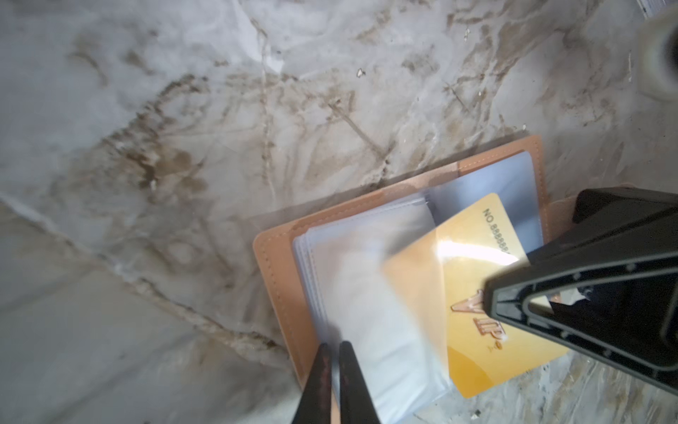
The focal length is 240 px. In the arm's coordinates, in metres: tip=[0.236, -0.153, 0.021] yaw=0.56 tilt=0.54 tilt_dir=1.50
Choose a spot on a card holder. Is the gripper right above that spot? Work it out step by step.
Card holder: at (279, 279)
Going straight down, the gripper lands at: (327, 342)
Gap right in the image ~ -0.020 m
Gap up in the image ~ 0.029 m
Image right, in the arm's axes = (cos(yaw), sin(yaw)) = (cos(0.56), sin(0.56)) = (0.847, 0.531)
Image up, in the arm's axes = (-sin(yaw), cos(yaw)) = (-0.531, 0.847)
Move = gap right * image right + gap up * image up = -0.020 * (0.847, 0.531) + 0.029 * (-0.531, 0.847) = (-0.032, 0.014) m
Target = tip + move = (0.236, -0.153) + (-0.032, 0.014) = (0.204, -0.139) m
Length of the move = sqrt((-0.032)**2 + 0.014**2) = 0.035 m
Lined up (within 0.02 m)? 0.035 >= 0.02, so no
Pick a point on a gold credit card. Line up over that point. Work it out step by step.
Gold credit card: at (473, 293)
Going straight down, the gripper lands at: (327, 342)
Gap right in the image ~ 0.061 m
Gap up in the image ~ 0.021 m
Image right, in the arm's axes = (cos(yaw), sin(yaw)) = (cos(0.56), sin(0.56)) = (0.847, 0.531)
Image up, in the arm's axes = (-sin(yaw), cos(yaw)) = (-0.531, 0.847)
Move = gap right * image right + gap up * image up = 0.061 * (0.847, 0.531) + 0.021 * (-0.531, 0.847) = (0.041, 0.050) m
Target = tip + move = (0.236, -0.153) + (0.041, 0.050) = (0.277, -0.103) m
Length of the move = sqrt(0.041**2 + 0.050**2) = 0.065 m
Lined up before the move (within 0.02 m)? 0.065 >= 0.02, so no
